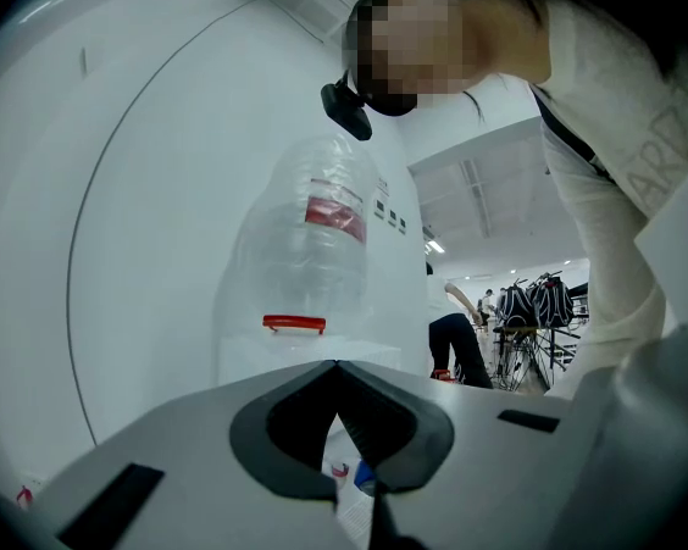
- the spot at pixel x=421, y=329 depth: 126.0 cm.
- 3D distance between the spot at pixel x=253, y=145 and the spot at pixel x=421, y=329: 141.1 cm.
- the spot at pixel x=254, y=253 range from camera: 34.4 cm.
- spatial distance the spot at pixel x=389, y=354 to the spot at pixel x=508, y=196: 513.3 cm.
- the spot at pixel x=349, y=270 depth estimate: 36.8 cm.
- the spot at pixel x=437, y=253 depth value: 588.0 cm.
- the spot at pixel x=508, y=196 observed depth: 325.4 cm.
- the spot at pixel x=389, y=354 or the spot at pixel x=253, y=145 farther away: The spot at pixel x=253, y=145.
